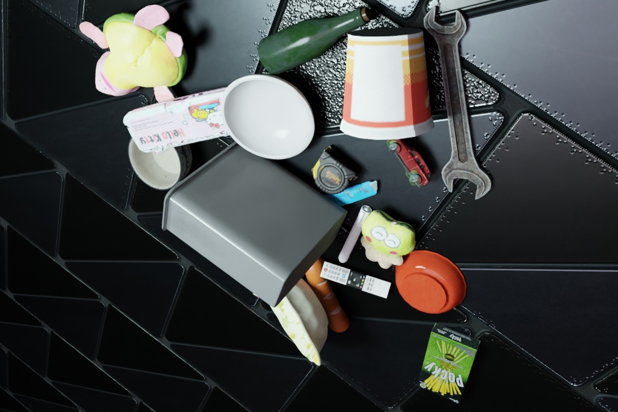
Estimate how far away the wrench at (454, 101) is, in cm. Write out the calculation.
Edge pixels: (435, 5), (462, 179)
Physical size across the view ≈ 23.6 cm
Apparent size = √((462 - 435)² + (179 - 5)²) = 176 px
Focal length ≈ 560 px
Depth = focal length · physical size / apparent size = 560 · 23.6 / 176 = 75.1 cm
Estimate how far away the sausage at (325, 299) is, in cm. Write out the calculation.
Edge pixels: (312, 264), (342, 332)
Physical size across the view ≈ 13.8 cm
Apparent size = √((342 - 312)² + (332 - 264)²) = 74 px
Depth = focal length · physical size / apparent size = 560 · 13.8 / 74 = 104.4 cm
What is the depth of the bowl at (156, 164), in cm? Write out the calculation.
Edge pixels: (129, 161), (192, 161)
Physical size across the view ≈ 11.3 cm
Apparent size = 192 - 129 = 63 px
Depth = focal length · physical size / apparent size = 560 · 11.3 / 63 = 100.4 cm
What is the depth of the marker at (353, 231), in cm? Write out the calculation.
Edge pixels: (368, 205), (341, 262)
Physical size across the view ≈ 10.7 cm
Apparent size = √((368 - 341)² + (262 - 205)²) = 63 px
Depth = focal length · physical size / apparent size = 560 · 10.7 / 63 = 95.1 cm
